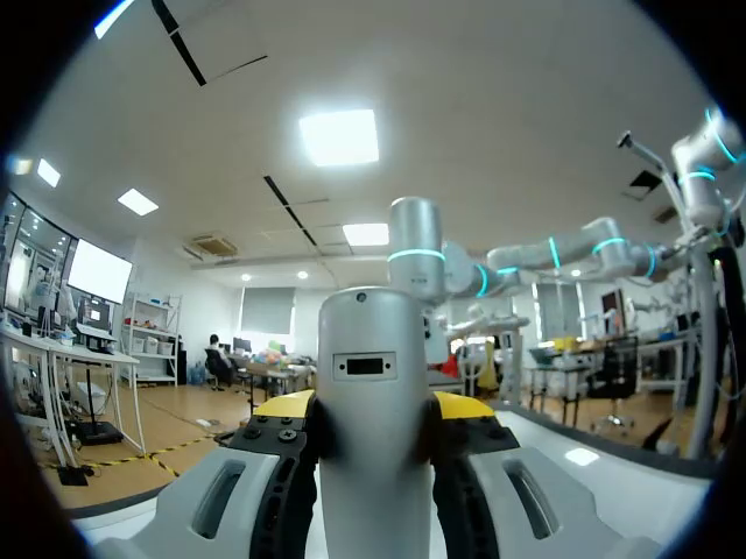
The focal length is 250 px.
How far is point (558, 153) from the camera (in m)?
1.69
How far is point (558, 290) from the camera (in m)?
4.01
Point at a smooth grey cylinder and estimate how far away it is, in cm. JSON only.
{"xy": [415, 235], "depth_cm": 39.1}
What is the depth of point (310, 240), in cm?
369.8
